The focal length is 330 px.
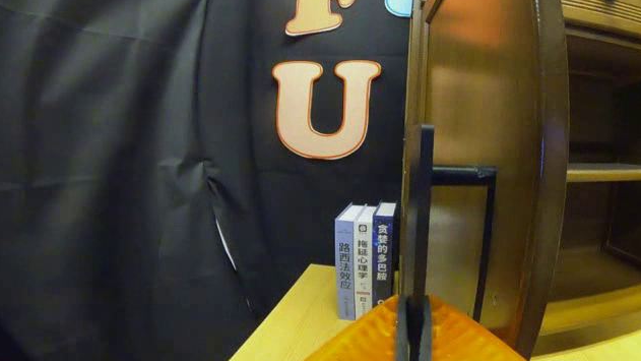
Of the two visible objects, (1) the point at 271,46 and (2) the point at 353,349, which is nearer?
(2) the point at 353,349

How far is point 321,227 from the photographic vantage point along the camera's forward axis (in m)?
0.970

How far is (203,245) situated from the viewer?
0.937 m

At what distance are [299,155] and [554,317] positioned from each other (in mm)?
780

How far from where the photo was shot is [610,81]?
0.504 meters

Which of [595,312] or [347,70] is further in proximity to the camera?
[347,70]

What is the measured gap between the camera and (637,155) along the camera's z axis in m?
0.453

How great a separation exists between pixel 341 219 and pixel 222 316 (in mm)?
676

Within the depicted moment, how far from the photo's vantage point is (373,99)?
2.754ft

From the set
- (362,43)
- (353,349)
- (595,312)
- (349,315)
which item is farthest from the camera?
(362,43)

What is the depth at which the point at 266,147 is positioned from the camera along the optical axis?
978 mm

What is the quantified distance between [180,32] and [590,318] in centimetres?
126.2

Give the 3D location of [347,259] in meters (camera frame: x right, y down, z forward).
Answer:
(0.045, 0.171, 0.602)

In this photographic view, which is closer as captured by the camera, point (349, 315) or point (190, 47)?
point (349, 315)

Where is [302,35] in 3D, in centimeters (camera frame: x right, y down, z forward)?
(-7.6, -47.4, 87.0)

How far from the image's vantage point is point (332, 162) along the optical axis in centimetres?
91.2

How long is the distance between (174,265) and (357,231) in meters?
0.594

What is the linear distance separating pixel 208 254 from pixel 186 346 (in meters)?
0.351

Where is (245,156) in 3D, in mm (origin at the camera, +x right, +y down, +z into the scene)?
(-238, -79, 1001)

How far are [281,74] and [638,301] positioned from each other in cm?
107.4

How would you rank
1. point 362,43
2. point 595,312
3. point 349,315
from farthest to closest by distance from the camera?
point 362,43, point 349,315, point 595,312

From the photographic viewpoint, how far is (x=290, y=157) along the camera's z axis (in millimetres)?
957

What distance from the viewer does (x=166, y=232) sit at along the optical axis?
2.765 ft
